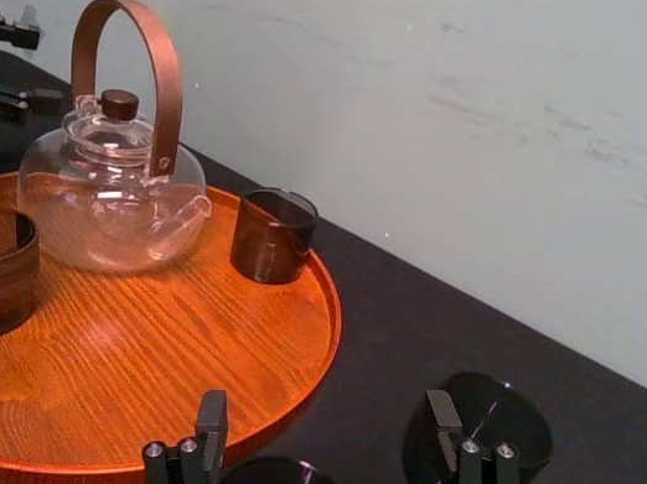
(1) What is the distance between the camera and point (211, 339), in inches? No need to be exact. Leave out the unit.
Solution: 13
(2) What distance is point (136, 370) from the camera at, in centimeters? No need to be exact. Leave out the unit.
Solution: 30
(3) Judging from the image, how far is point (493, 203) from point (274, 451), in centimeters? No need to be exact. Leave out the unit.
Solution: 31
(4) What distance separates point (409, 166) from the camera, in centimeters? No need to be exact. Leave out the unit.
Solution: 50
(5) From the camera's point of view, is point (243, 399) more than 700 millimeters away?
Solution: No.
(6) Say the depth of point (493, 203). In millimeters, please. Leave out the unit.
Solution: 467
